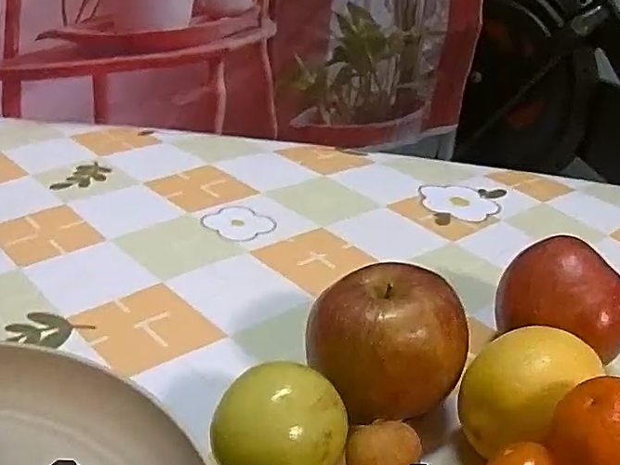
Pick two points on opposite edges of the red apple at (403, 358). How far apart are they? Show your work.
Physical span ~ 6.1 cm
Edge pixels: (344, 276), (437, 404)
Span in pixels = sqrt((437 - 344)**2 + (404 - 276)**2) = 158 px
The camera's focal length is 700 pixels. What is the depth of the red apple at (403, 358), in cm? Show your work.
Distance = focal length * physical span / span in pixels = 700 * 6.1 / 158 = 27.0 cm
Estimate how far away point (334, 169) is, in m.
0.486
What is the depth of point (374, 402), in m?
0.255
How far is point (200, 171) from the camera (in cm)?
47.2
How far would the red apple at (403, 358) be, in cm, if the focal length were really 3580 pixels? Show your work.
Distance = focal length * physical span / span in pixels = 3580 * 6.1 / 158 = 138.2 cm
